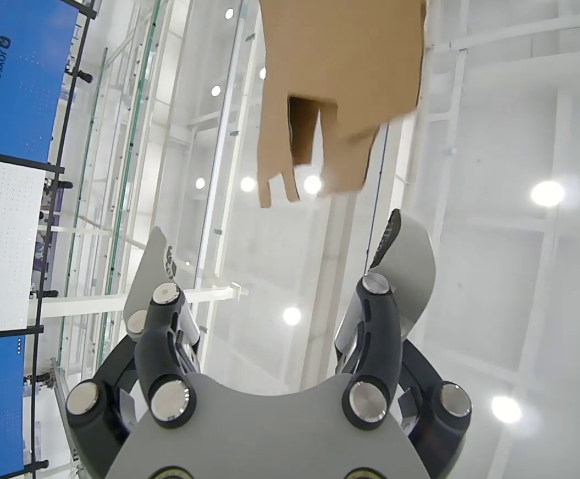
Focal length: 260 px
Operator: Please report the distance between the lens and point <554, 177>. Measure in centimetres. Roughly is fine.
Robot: Point <554, 177> sits about 277 cm away.
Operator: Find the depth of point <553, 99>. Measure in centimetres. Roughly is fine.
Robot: The depth is 265 cm.
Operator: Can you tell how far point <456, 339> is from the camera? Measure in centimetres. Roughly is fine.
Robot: That's 364 cm.
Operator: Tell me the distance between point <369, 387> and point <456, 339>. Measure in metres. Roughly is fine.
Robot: ~4.40 m
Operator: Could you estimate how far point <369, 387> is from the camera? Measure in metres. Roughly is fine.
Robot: Approximately 0.06 m.
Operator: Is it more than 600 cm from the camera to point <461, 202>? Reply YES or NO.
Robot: NO
